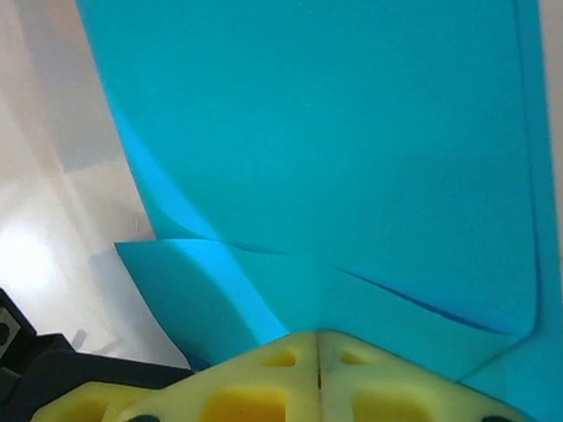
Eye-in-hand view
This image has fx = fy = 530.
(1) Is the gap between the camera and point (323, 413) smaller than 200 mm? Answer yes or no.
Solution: Yes
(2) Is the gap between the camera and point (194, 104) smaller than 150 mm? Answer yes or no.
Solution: Yes
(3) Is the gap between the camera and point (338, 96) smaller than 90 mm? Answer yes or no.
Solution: Yes
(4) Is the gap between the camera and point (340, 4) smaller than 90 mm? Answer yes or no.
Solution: Yes
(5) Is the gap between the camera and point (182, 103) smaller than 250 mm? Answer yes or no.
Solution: Yes
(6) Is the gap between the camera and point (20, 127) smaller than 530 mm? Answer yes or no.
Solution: Yes
